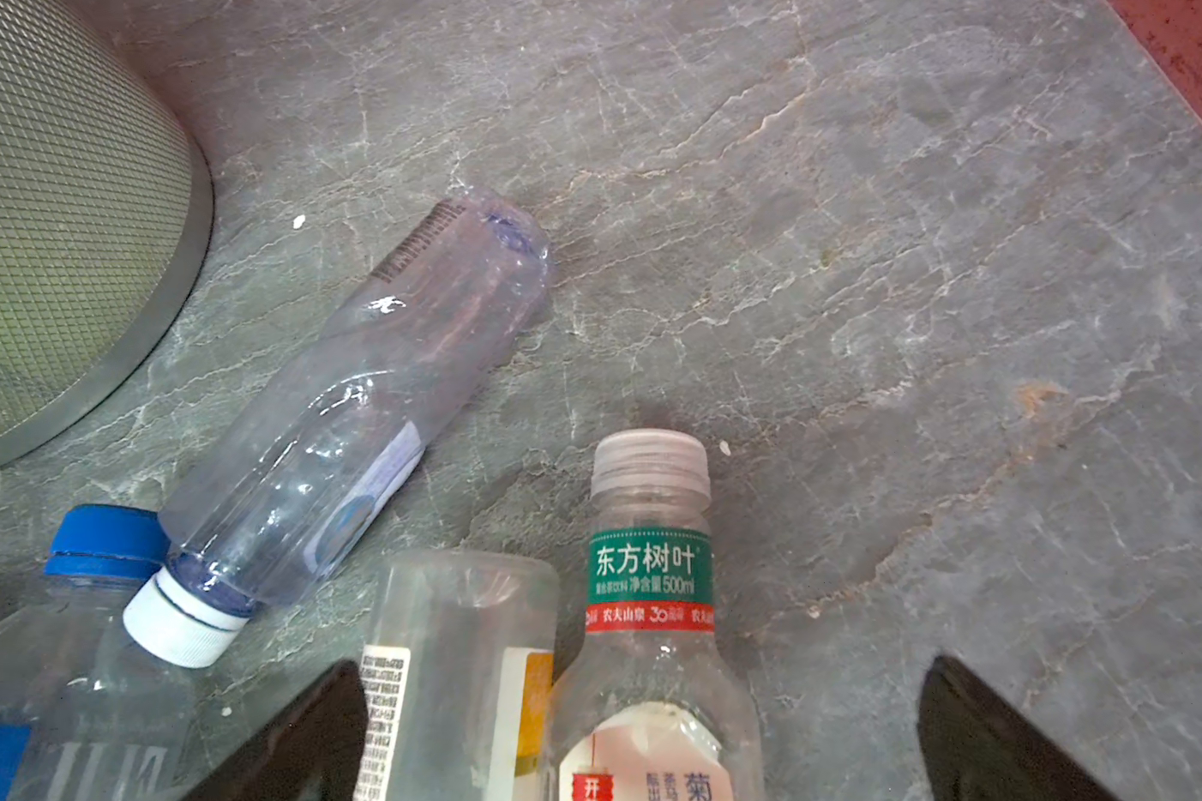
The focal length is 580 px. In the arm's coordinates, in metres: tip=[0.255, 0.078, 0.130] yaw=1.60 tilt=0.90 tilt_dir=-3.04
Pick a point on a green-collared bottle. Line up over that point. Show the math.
Green-collared bottle: at (653, 768)
Spot straight below the gripper: (653, 674)
Gap right in the image: about 0.000 m
Gap up in the image: about -0.019 m
Image right, in the arm's axes = (cos(yaw), sin(yaw)) = (cos(1.60), sin(1.60)) = (-0.029, 1.000)
Image up, in the arm's axes = (-sin(yaw), cos(yaw)) = (-1.000, -0.029)
Move = gap right * image right + gap up * image up = 0.000 * (-0.029, 1.000) + (-0.019) * (-1.000, -0.029) = (0.019, 0.001) m
Target = tip + move = (0.255, 0.078) + (0.019, 0.001) = (0.274, 0.079) m
Length of the move = sqrt(0.019^2 + 0.001^2) = 0.019 m
Already lined up (within 0.02 m)? 0.019 < 0.02, so yes
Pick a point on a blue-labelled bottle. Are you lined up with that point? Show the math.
Blue-labelled bottle: at (270, 511)
Spot straight below the gripper: (653, 674)
Gap right in the image: about -0.123 m
Gap up in the image: about 0.045 m
Image right, in the arm's axes = (cos(yaw), sin(yaw)) = (cos(1.60), sin(1.60)) = (-0.029, 1.000)
Image up, in the arm's axes = (-sin(yaw), cos(yaw)) = (-1.000, -0.029)
Move = gap right * image right + gap up * image up = -0.123 * (-0.029, 1.000) + 0.045 * (-1.000, -0.029) = (-0.041, -0.124) m
Target = tip + move = (0.255, 0.078) + (-0.041, -0.124) = (0.214, -0.046) m
Length of the move = sqrt((-0.041)^2 + (-0.124)^2) = 0.131 m
Lined up (within 0.02 m)? 0.131 >= 0.02, so no
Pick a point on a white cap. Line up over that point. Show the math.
White cap: at (173, 625)
Spot straight below the gripper: (653, 674)
Gap right in the image: about -0.155 m
Gap up in the image: about 0.014 m
Image right, in the arm's axes = (cos(yaw), sin(yaw)) = (cos(1.60), sin(1.60)) = (-0.029, 1.000)
Image up, in the arm's axes = (-sin(yaw), cos(yaw)) = (-1.000, -0.029)
Move = gap right * image right + gap up * image up = -0.155 * (-0.029, 1.000) + 0.014 * (-1.000, -0.029) = (-0.010, -0.155) m
Target = tip + move = (0.255, 0.078) + (-0.010, -0.155) = (0.245, -0.077) m
Length of the move = sqrt((-0.010)^2 + (-0.155)^2) = 0.155 m
Already lined up (within 0.02 m)? 0.155 >= 0.02, so no
